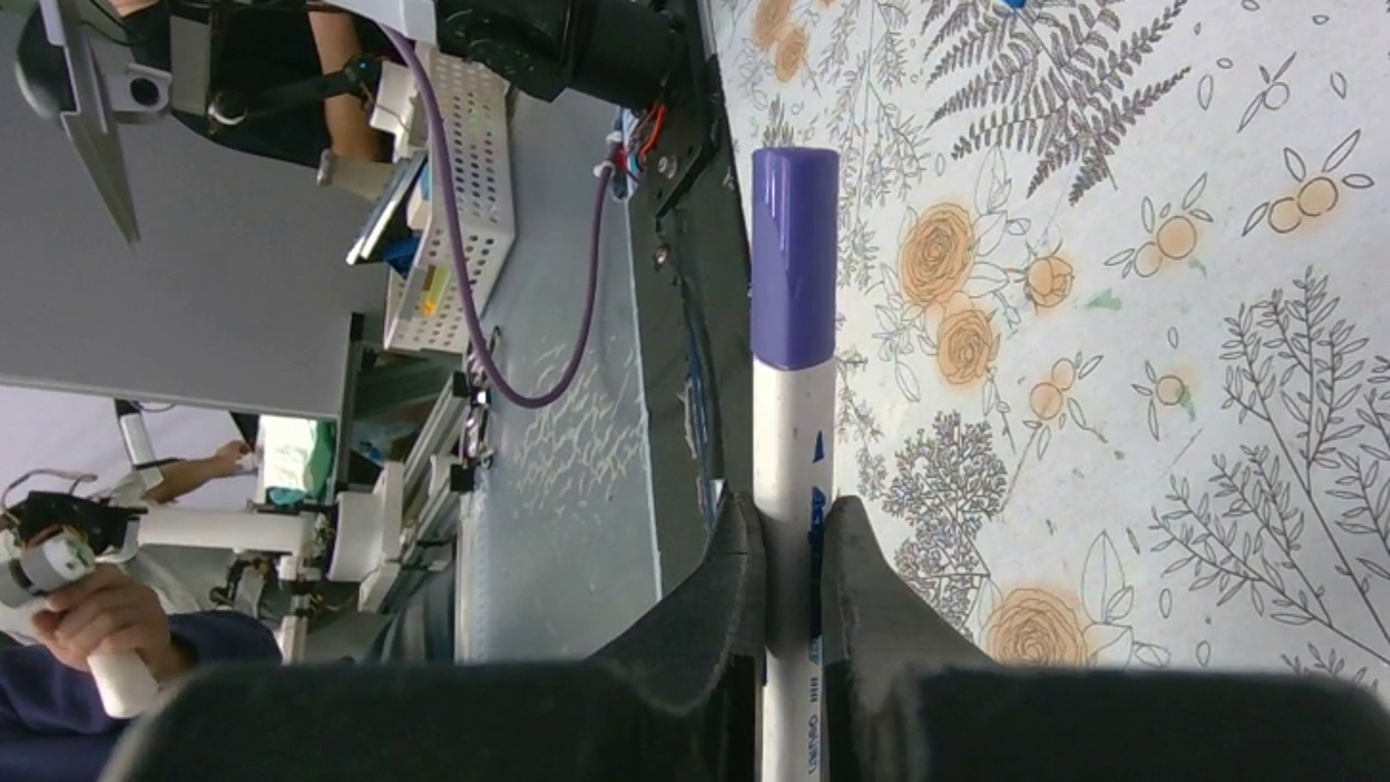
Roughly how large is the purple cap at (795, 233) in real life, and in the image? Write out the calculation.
True size ≈ 3.1 cm
Opposite edges: (795, 148), (795, 369)
Size in the image = 369 − 148 = 221 px
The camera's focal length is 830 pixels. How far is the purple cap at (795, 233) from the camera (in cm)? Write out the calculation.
Distance = focal length × true size / size in the image = 830 × 3.1 / 221 = 11.6 cm
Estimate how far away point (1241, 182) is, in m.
0.217
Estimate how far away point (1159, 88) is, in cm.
24.1
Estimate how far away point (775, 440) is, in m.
0.125
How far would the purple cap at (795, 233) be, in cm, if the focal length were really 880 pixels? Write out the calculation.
Distance = focal length × true size / size in the image = 880 × 3.1 / 221 = 12.3 cm
